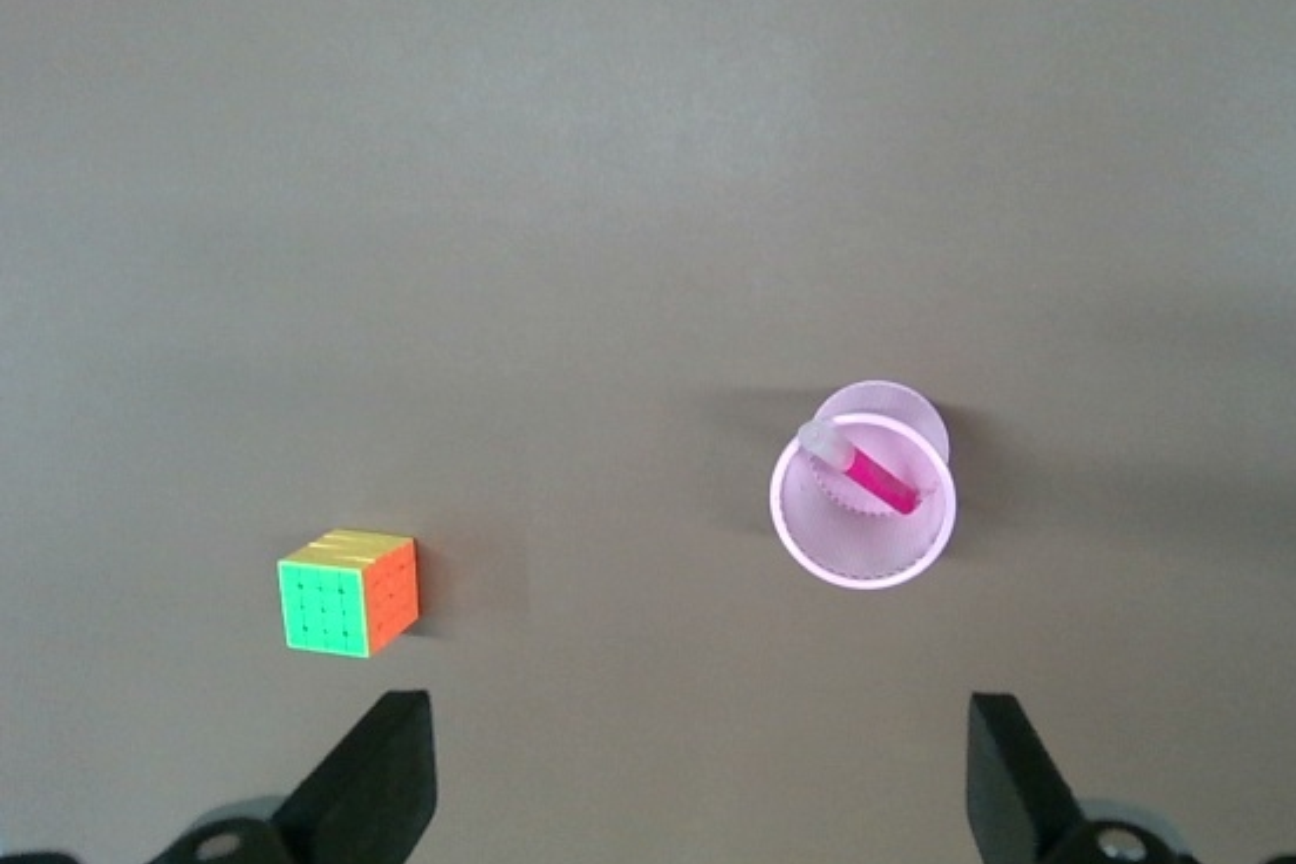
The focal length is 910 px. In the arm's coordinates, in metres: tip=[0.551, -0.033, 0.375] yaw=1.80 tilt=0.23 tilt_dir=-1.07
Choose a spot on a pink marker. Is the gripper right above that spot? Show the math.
Pink marker: at (822, 437)
Where the gripper would land: (884, 417)
Error right in the image ≈ -0.020 m
Error up in the image ≈ 0.008 m, ignoring height (the point only appears below the landing spot because of the viewpoint)
Image right, in the arm's axes = (cos(yaw), sin(yaw)) = (cos(1.80), sin(1.80)) = (-0.227, 0.974)
Image up, in the arm's axes = (-sin(yaw), cos(yaw)) = (-0.974, -0.227)
Move = error right × image right + error up × image up = -0.020 × (-0.227, 0.974) + 0.008 × (-0.974, -0.227) = (-0.003, -0.021) m
New position = tip + move = (0.551, -0.033) + (-0.003, -0.021) = (0.548, -0.054) m
Length of the move = √((-0.003)² + (-0.021)²) = 0.021 m
Lined up (within 0.02 m)? 0.021 ≥ 0.02, so no
